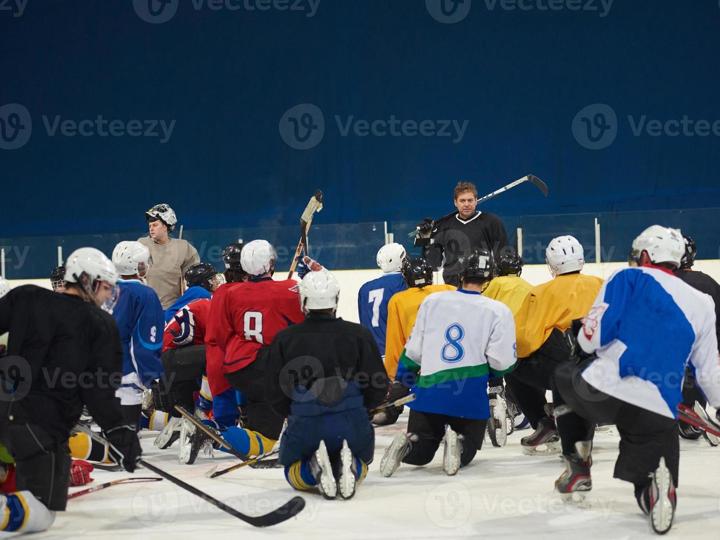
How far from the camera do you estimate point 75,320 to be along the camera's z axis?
568 cm

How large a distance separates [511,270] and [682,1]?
16.9m

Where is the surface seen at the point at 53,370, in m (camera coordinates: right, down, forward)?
(-0.98, 0.32, 5.63)

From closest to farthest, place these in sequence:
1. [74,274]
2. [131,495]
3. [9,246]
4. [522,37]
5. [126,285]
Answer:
[74,274] < [131,495] < [126,285] < [9,246] < [522,37]

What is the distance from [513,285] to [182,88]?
2057 cm

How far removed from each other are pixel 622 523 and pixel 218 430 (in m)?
2.99

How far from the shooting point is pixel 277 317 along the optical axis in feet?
26.8

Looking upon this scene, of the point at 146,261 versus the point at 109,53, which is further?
the point at 109,53

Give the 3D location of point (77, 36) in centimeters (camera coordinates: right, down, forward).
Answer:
(-467, -387, 2927)

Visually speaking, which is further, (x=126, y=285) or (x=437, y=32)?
(x=437, y=32)

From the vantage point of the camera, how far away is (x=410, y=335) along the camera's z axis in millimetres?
8640

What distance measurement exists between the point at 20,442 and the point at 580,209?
20964mm

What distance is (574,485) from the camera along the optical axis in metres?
6.33

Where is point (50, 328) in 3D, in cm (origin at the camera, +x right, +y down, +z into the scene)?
(-98, 18, 559)

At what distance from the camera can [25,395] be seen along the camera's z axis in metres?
5.66

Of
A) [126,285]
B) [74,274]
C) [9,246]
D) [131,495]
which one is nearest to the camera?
[74,274]

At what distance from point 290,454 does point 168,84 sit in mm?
22532

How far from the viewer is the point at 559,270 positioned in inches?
323

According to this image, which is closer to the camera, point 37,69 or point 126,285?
point 126,285

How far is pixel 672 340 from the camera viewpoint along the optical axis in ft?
18.6

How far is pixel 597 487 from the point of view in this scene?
7.00 meters

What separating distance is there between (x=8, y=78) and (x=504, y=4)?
848 cm

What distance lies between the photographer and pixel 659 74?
25700 mm
